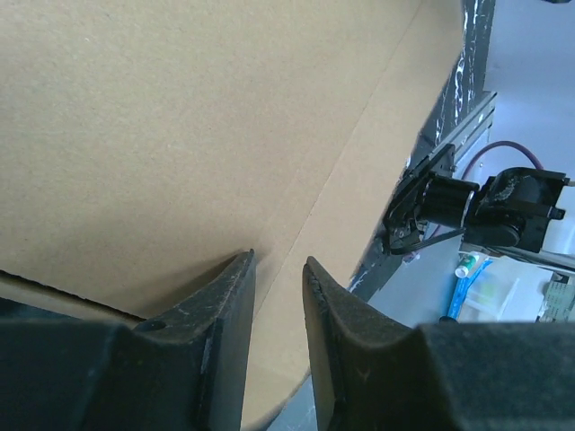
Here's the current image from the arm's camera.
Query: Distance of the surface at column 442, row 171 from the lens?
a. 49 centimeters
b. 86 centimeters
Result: a
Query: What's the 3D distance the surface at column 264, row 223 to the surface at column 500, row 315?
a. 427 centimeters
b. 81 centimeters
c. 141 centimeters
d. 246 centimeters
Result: b
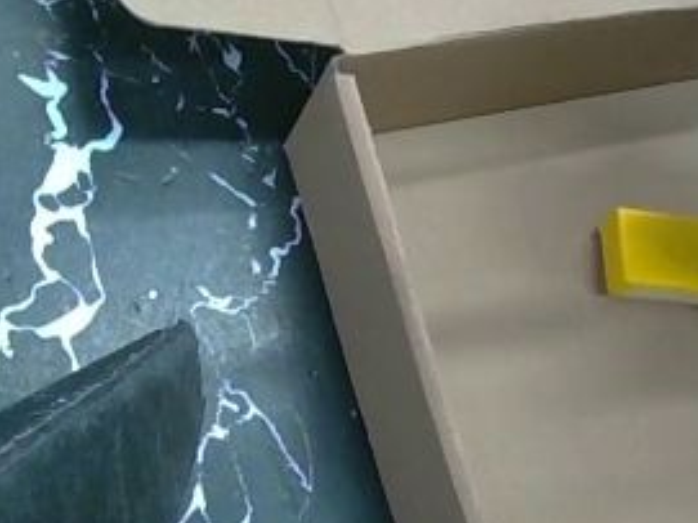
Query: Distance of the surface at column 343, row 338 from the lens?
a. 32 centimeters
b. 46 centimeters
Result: a
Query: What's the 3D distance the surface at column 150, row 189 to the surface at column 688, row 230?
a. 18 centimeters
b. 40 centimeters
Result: a
